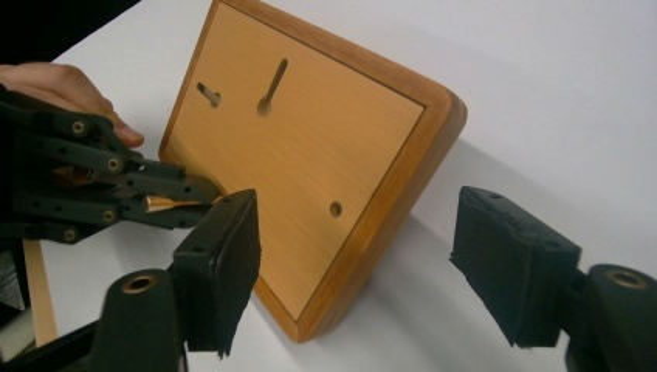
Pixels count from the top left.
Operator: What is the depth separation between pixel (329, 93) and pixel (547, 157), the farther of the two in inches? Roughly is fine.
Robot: 1 inch
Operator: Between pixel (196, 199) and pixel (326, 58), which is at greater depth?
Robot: pixel (196, 199)
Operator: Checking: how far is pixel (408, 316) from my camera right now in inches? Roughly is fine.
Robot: 6 inches
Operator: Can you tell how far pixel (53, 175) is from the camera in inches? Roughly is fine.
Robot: 7 inches
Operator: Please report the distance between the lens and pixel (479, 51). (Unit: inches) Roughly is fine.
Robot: 9 inches
